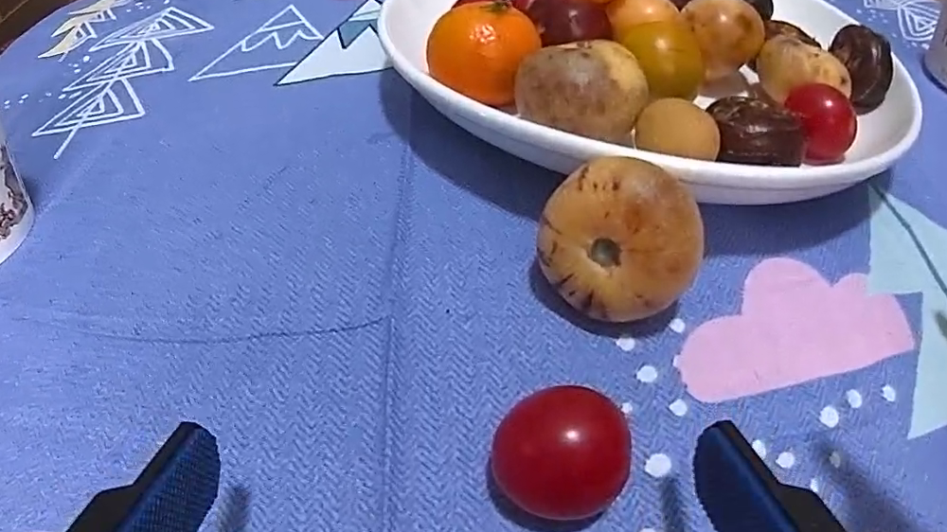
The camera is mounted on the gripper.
In the actual world, the small red tomato seen at (x=561, y=452) is how far from the white bowl seen at (x=540, y=140)?
A. 7 inches
B. 4 inches
B. 4 inches
Does the small red tomato seen at (x=561, y=452) measure wider than 2.5 inches across?
A. No
B. Yes
A. No
Guess how far the small red tomato seen at (x=561, y=452) is from the lens.
A. 2 inches
B. 4 inches
B. 4 inches
